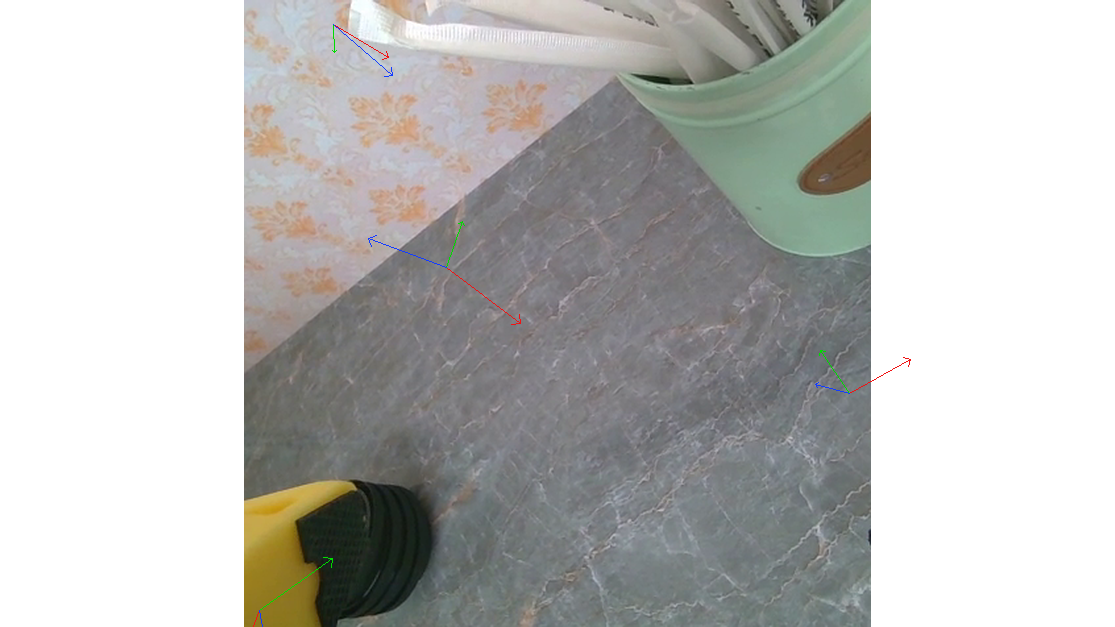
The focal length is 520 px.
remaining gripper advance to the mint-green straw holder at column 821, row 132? About 11.9 cm.
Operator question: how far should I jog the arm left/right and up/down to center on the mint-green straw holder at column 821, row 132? 7.1 cm to the right, 5.1 cm up.
